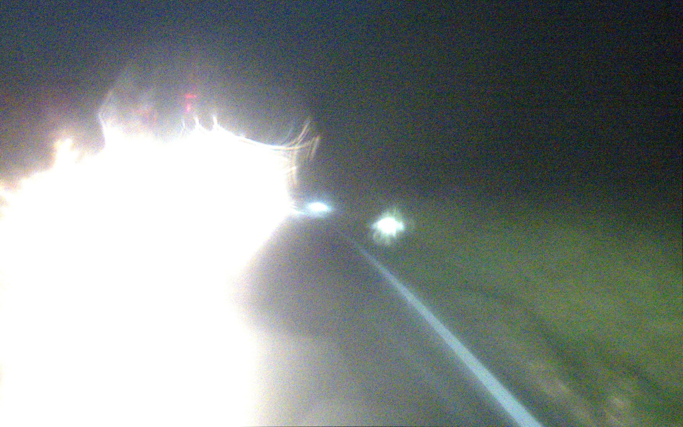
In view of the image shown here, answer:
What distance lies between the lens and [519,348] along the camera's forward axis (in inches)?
465

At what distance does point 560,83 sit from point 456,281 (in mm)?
14847

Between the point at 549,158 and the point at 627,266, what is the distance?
50.8 ft

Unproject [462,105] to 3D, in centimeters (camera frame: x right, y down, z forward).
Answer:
(452, -375, 4456)

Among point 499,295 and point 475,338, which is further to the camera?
point 499,295

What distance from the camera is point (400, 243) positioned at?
32.1 metres

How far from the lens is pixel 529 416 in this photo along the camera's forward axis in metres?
8.39

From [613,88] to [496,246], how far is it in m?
4.54

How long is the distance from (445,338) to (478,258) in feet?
39.8

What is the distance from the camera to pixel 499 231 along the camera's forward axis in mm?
27968

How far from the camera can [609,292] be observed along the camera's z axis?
1507 cm

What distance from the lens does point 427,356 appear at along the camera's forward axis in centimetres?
1140

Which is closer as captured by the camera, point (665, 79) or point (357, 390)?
point (357, 390)

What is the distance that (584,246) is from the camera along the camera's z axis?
19449 mm

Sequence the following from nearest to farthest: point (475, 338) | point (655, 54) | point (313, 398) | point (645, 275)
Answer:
point (313, 398), point (475, 338), point (645, 275), point (655, 54)

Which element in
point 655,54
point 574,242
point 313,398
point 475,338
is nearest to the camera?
point 313,398

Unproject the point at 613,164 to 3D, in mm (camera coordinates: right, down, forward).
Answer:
(5694, -915, 25309)

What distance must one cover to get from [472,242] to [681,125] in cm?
743

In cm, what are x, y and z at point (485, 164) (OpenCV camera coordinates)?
(489, -148, 4091)

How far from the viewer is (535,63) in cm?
3491

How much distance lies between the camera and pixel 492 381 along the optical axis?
32.6 feet

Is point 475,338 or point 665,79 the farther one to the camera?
point 665,79

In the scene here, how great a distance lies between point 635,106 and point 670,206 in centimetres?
398
